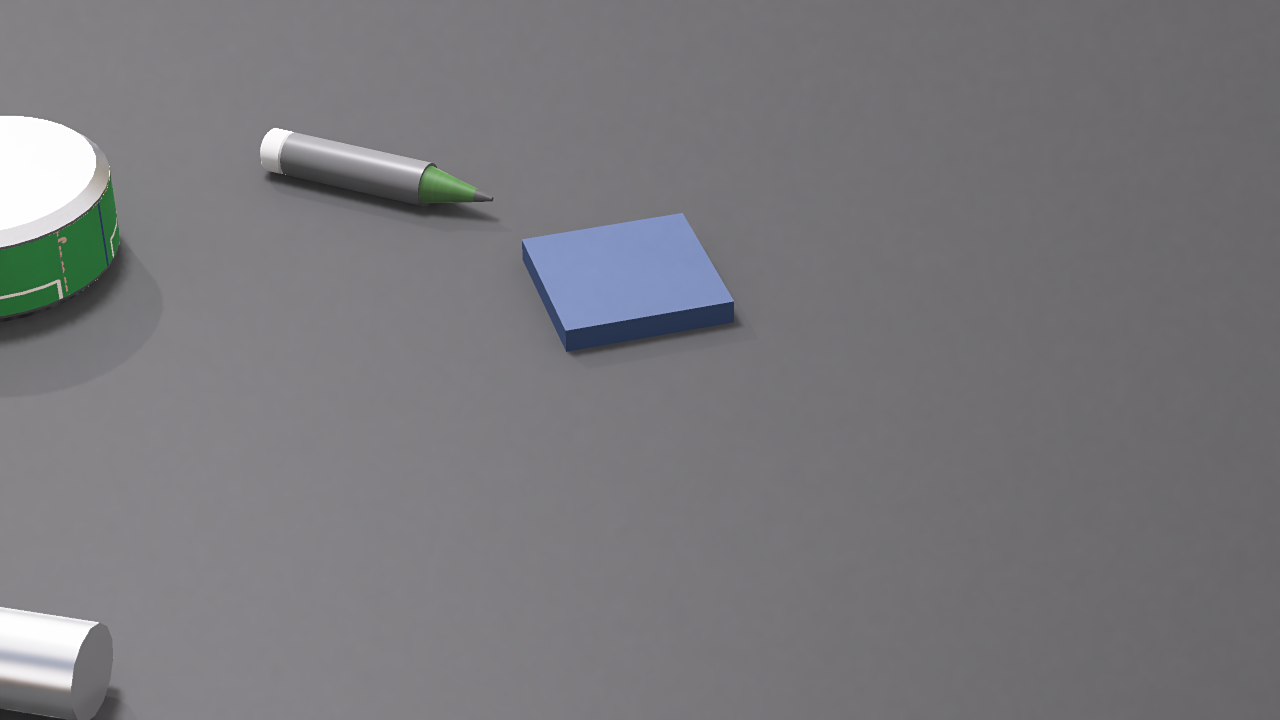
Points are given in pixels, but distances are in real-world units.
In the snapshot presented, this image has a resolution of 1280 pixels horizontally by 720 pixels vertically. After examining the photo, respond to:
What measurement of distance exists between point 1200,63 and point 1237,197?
9.8 cm

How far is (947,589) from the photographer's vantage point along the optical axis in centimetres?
72.9

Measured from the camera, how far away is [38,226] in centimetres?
82.9

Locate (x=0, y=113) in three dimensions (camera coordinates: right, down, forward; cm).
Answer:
(-24.0, -9.2, 95.7)

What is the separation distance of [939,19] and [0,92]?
36.6 cm

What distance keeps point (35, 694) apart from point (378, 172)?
0.912ft

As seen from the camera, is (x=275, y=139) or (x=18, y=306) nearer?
(x=18, y=306)

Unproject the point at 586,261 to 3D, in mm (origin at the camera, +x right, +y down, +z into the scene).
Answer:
(-18, -33, 855)

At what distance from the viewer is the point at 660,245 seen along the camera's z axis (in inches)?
33.97

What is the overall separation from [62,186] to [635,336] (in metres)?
0.197

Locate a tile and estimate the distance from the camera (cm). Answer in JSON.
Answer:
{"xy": [626, 282], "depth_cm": 84.4}

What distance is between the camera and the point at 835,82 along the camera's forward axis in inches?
38.22

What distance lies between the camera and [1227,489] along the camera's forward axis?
765 millimetres

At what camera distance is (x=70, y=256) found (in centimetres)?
84.1

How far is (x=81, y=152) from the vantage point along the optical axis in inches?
34.03

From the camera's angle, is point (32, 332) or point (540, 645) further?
point (32, 332)

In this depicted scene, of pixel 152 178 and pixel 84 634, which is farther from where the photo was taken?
pixel 152 178

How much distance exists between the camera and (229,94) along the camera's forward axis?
96.7 centimetres
